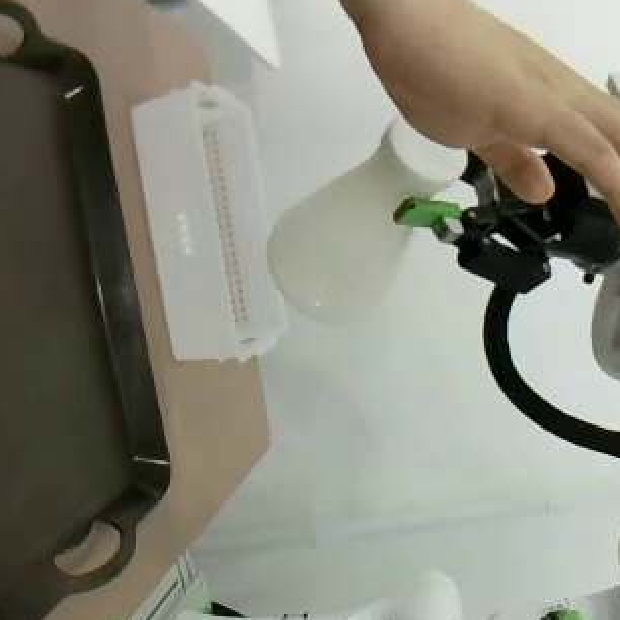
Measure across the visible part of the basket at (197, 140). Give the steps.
Actual span ~ 27.7 cm
Opposite edges: (186, 87), (233, 356)
Span in the image = sqrt((233 - 186)**2 + (356 - 87)**2) = 273 px
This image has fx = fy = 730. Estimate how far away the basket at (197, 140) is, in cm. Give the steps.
Depth = focal length * actual span / span in the image = 730 * 27.7 / 273 = 74.1 cm
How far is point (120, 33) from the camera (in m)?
0.685
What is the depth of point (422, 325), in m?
1.662
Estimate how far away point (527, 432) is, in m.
1.682
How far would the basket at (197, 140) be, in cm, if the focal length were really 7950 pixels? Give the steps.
Depth = focal length * actual span / span in the image = 7950 * 27.7 / 273 = 806.6 cm
